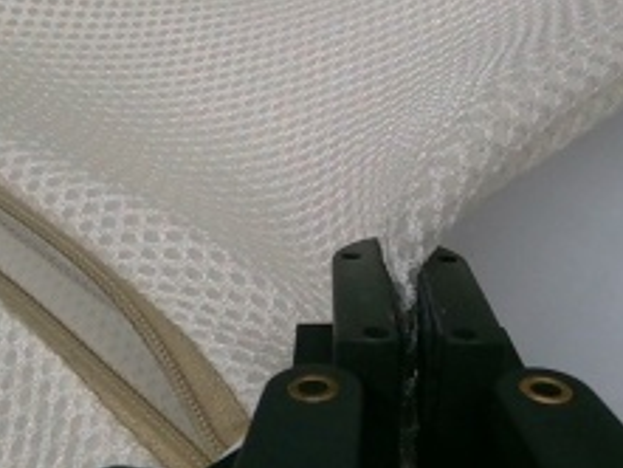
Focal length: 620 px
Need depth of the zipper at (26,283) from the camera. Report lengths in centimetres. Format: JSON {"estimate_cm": 14.0}
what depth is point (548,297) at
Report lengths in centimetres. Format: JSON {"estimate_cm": 17.1}
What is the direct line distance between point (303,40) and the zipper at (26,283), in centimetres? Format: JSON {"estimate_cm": 11.0}
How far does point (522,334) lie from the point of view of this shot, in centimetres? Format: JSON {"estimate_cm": 16.7}
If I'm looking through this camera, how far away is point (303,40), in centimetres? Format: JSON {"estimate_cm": 19.6}
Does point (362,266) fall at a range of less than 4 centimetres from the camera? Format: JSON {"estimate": false}
